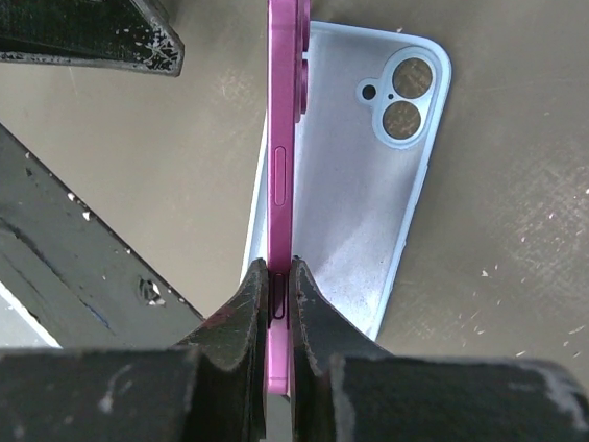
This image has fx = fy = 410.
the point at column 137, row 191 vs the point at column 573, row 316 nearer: The point at column 573, row 316.
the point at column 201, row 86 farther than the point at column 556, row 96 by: 5.7 cm.
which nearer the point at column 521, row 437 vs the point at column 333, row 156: The point at column 521, row 437.
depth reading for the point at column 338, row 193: 19.8 cm.
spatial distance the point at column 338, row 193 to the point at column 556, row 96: 9.7 cm.
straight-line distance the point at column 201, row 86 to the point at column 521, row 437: 21.0 cm.
